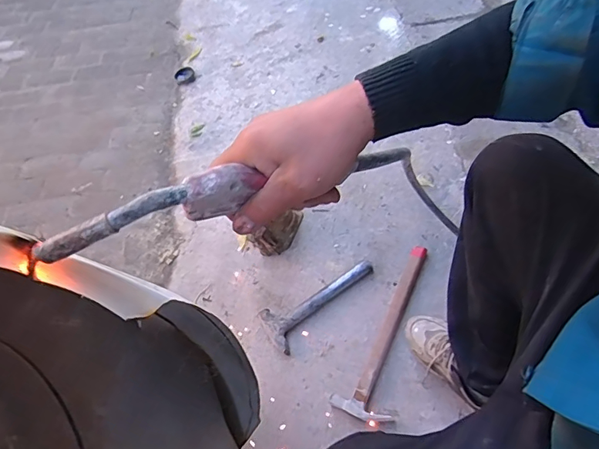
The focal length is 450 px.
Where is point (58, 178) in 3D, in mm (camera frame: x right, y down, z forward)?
(-791, -152, 1503)

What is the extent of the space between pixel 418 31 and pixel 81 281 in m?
1.434

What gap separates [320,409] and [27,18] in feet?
7.075

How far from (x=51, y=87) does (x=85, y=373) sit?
5.175 ft

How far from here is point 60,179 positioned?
1.501 m

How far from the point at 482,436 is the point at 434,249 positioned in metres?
0.591

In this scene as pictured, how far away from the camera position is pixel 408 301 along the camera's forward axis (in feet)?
3.312

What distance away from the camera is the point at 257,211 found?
364 millimetres

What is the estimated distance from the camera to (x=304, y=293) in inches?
43.62

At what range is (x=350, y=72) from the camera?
1.476 m

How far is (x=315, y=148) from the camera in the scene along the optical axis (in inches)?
13.59

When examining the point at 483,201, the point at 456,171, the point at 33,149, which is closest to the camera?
the point at 483,201

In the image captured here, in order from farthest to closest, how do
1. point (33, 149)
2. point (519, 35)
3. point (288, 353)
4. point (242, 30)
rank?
point (242, 30)
point (33, 149)
point (288, 353)
point (519, 35)

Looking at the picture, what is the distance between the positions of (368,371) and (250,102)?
39.50 inches

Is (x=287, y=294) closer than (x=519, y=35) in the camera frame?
No

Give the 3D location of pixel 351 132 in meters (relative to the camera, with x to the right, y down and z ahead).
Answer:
(0.041, -0.071, 0.350)

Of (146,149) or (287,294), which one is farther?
(146,149)

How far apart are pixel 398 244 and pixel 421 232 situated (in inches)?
2.44

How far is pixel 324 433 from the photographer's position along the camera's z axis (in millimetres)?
916

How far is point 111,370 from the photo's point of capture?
1.933 feet

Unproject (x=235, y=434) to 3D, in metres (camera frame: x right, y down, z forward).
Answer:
(-0.108, 0.354, 0.761)

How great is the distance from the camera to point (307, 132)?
34.5 cm

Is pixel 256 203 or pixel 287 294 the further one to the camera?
pixel 287 294
